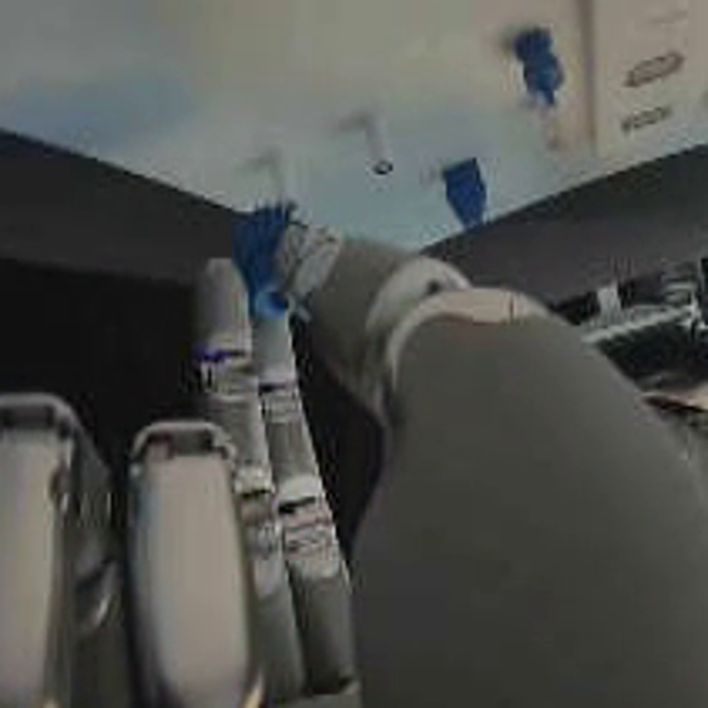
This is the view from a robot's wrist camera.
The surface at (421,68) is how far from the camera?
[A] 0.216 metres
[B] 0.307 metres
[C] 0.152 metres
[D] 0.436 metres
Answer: C
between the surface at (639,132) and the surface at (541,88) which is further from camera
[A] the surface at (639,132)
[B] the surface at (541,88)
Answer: A
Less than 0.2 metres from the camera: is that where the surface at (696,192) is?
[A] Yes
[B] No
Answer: B
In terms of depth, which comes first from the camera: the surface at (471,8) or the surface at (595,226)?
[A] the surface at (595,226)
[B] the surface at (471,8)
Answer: B
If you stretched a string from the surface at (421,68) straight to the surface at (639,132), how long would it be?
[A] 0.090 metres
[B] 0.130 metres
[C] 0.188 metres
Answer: B
